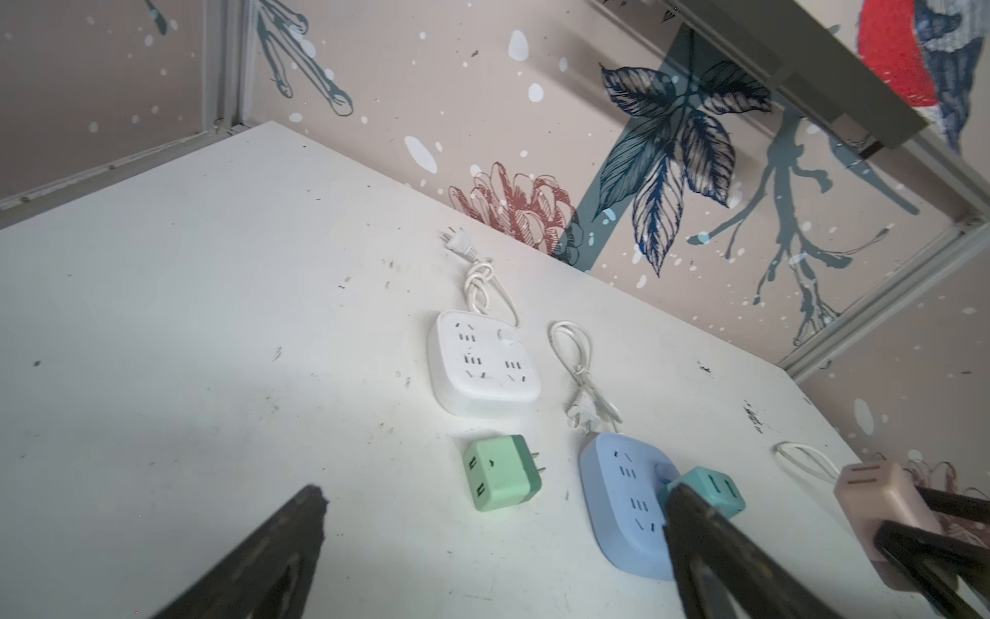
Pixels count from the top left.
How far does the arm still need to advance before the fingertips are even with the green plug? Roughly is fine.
Roughly 10 centimeters
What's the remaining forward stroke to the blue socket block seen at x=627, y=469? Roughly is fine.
Roughly 14 centimeters
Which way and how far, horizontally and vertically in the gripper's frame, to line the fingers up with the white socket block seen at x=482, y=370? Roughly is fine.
1 centimeter to the left, 10 centimeters down
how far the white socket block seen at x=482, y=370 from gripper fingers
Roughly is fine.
Roughly 21 centimeters
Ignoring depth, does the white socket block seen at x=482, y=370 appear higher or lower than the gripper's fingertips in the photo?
Higher
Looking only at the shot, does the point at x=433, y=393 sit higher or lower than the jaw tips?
Higher
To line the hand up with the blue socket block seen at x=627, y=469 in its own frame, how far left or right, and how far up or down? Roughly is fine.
12 centimeters right, 17 centimeters down
